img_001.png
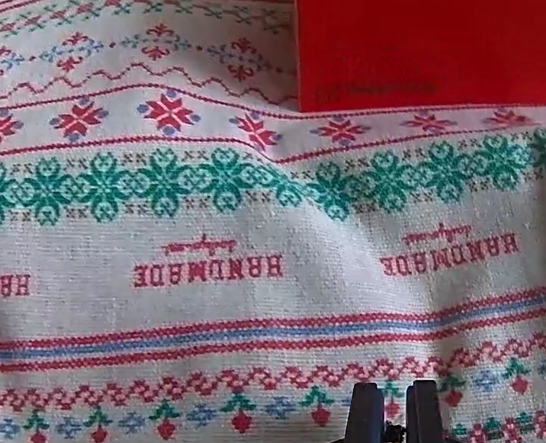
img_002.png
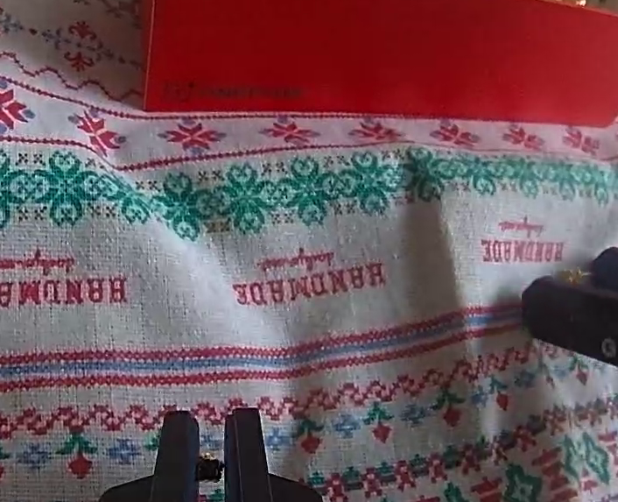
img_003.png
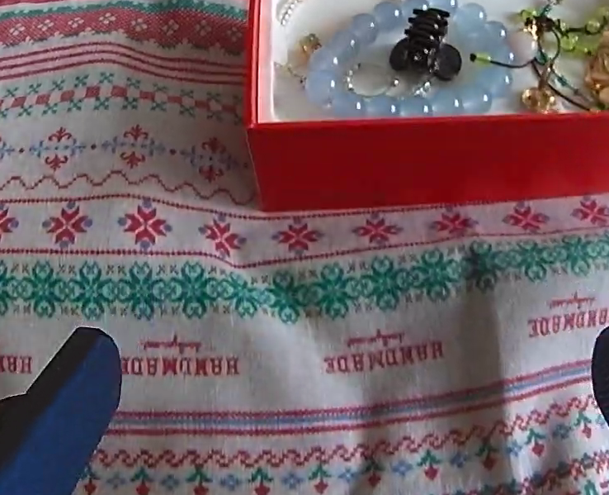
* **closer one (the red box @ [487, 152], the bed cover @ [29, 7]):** the red box
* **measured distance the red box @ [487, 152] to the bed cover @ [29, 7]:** 22 cm
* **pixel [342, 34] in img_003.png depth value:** 21 cm
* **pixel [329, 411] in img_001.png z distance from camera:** 13 cm
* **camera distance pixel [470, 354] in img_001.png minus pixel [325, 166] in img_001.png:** -3 cm
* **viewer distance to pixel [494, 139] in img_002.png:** 22 cm
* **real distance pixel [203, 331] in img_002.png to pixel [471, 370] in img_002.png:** 7 cm
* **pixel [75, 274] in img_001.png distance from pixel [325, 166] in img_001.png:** 8 cm
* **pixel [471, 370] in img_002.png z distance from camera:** 17 cm
